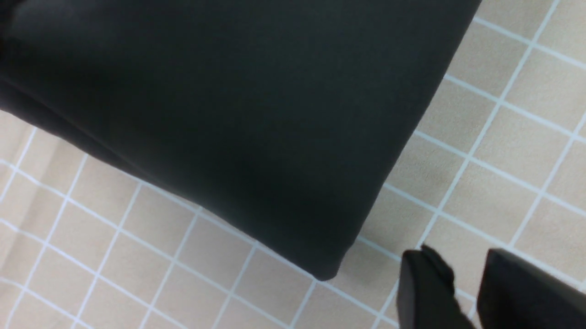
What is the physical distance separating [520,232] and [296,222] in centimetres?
13.3

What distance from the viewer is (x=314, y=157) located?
0.833ft

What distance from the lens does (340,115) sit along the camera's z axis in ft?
0.821

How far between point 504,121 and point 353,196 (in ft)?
0.332

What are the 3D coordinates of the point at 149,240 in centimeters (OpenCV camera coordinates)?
(-10.7, 4.8, 29.3)

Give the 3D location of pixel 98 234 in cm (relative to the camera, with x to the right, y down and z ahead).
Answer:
(-14.7, 4.5, 30.1)

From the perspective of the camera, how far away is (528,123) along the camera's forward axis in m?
0.248

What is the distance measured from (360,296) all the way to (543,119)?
15.4 centimetres

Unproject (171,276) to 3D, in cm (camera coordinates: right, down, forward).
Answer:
(-9.0, 7.3, 28.9)

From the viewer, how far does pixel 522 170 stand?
0.247 meters

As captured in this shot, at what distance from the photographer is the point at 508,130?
0.820 feet

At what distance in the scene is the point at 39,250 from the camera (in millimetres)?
312

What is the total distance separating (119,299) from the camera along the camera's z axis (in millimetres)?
298

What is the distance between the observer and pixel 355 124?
24.9 centimetres

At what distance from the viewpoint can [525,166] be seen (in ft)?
0.812

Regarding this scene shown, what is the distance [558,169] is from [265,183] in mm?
174

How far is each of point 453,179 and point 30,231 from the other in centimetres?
30.7

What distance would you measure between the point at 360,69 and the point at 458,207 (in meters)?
0.102
